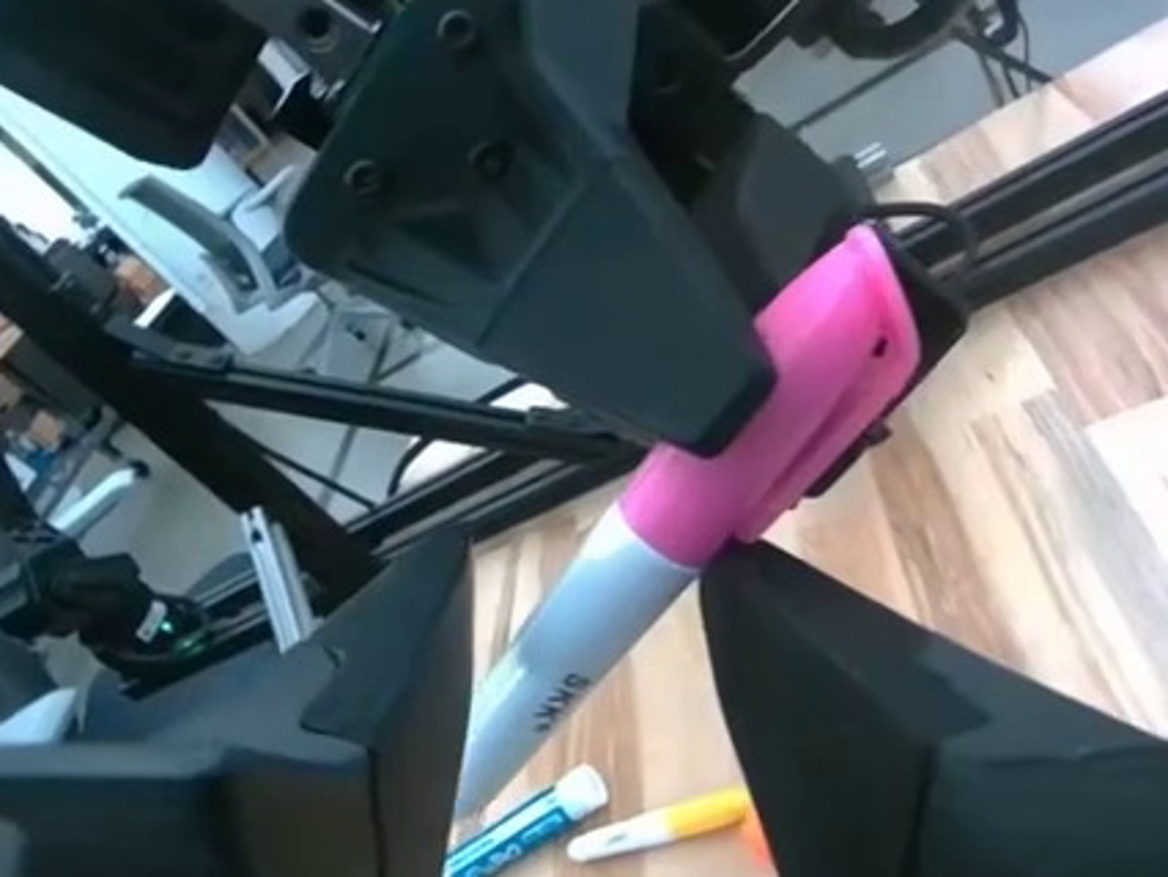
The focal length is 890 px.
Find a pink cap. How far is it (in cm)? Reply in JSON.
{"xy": [837, 330], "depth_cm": 8.7}
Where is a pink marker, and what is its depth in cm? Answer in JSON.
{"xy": [697, 505], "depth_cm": 9.5}
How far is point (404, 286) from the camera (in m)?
0.129
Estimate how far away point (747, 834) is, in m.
0.338
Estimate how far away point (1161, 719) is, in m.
0.282
